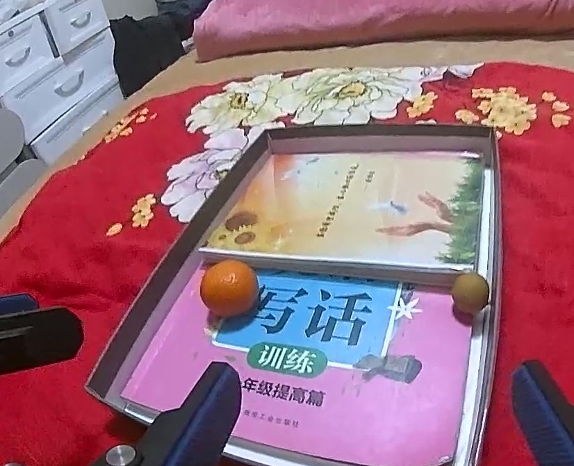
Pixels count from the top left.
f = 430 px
the spot at [169, 450] z-depth (mm) ... 79
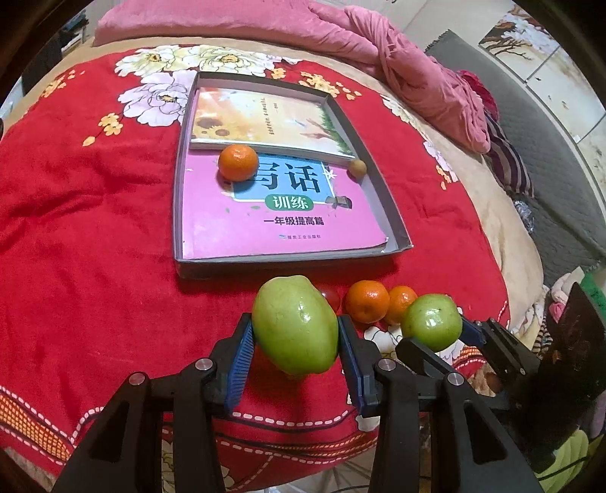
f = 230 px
the spot at [246, 206] z-depth (mm) ... 210
